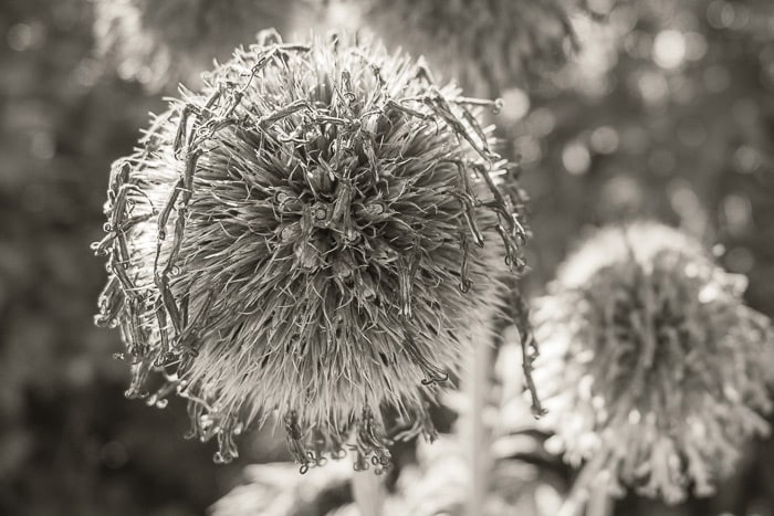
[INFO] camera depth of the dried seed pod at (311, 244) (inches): 5.5
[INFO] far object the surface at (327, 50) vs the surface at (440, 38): surface at (440, 38)
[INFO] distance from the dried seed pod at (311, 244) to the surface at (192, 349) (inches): 0.7
